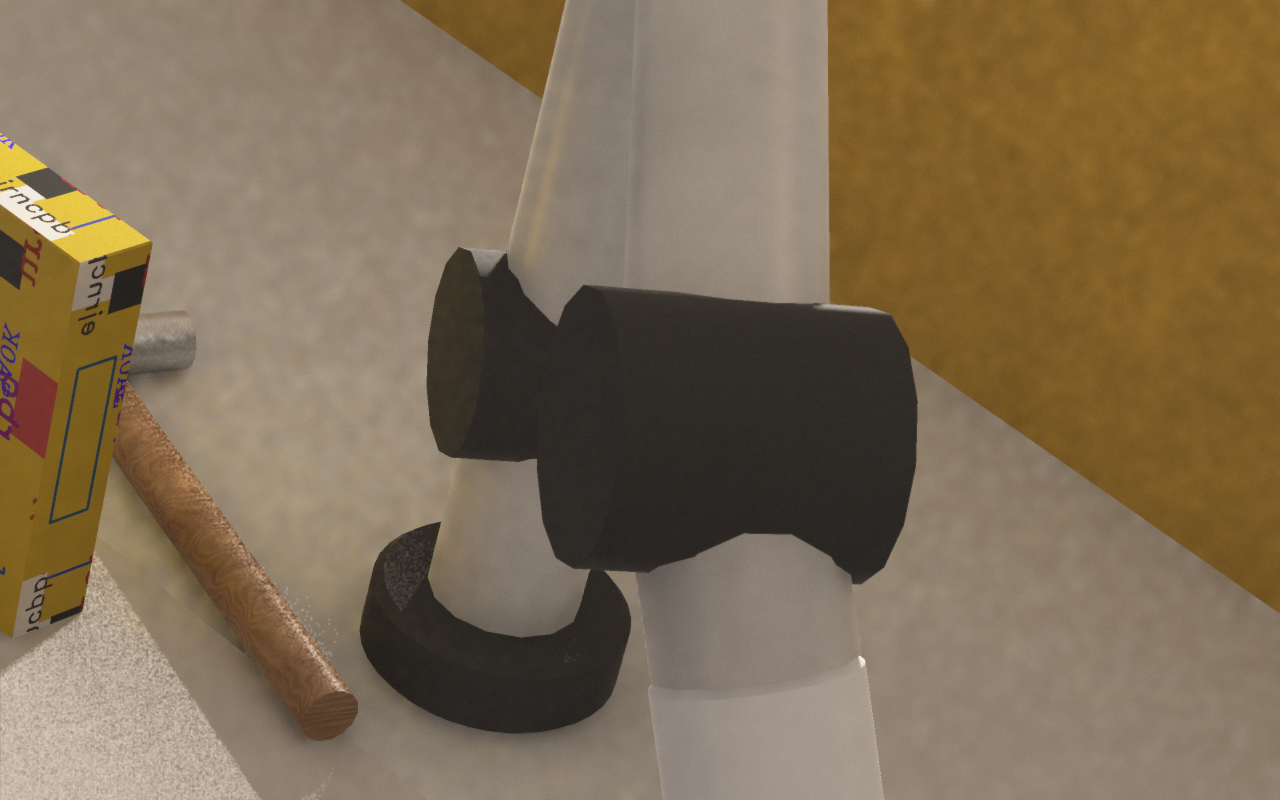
Euclidean the point at (720,766)–the hammer at (221,543)	1.7ft
farther item, the hammer at (221,543) vs the point at (613,364)	the hammer at (221,543)
the point at (720,766) depth value	3.8ft
camera depth of the point at (547,46)	6.8ft
nearer to lens (the point at (671,440) / the point at (394,658))	the point at (671,440)
sensor-to-point at (516,1) distance	6.8ft
the point at (605,310) depth (from camera)	3.7ft
